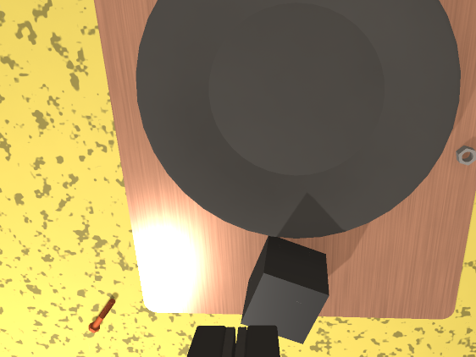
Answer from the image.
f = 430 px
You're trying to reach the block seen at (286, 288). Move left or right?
Right.
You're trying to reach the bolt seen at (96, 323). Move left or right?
Left.
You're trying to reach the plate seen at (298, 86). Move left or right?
Right.
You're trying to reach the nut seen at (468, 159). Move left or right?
Right.
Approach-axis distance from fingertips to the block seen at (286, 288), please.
18.9 cm.
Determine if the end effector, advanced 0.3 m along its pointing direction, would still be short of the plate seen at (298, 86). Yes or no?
No.
